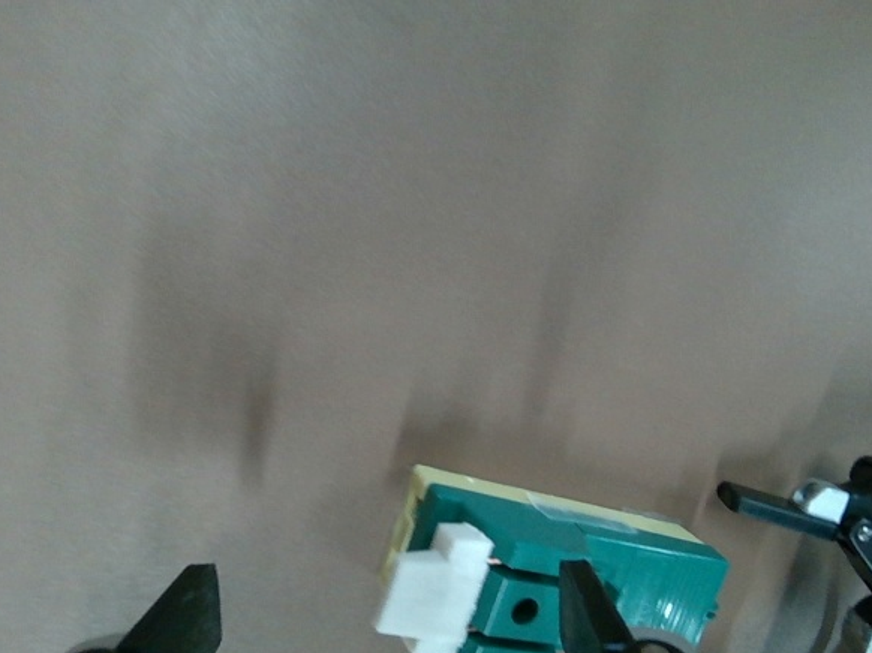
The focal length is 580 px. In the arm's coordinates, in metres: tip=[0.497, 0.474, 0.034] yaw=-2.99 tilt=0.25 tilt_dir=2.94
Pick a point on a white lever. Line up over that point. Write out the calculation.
White lever: at (435, 592)
Where the gripper would land: (389, 572)
Gap right in the image ≈ 0.012 m
Gap up in the image ≈ -0.004 m
Image right, in the arm's axes = (cos(yaw), sin(yaw)) = (cos(-2.99), sin(-2.99)) = (-0.989, -0.151)
Image up, in the arm's axes = (-sin(yaw), cos(yaw)) = (0.151, -0.989)
Move = gap right · image right + gap up · image up = 0.012 · (-0.989, -0.151) + (-0.004) · (0.151, -0.989) = (-0.012, 0.002) m
New position = tip + move = (0.497, 0.474) + (-0.012, 0.002) = (0.485, 0.476) m
Length of the move = √((-0.012)² + 0.002²) = 0.012 m
Already lined up (within 0.02 m)? 0.012 < 0.02, so yes
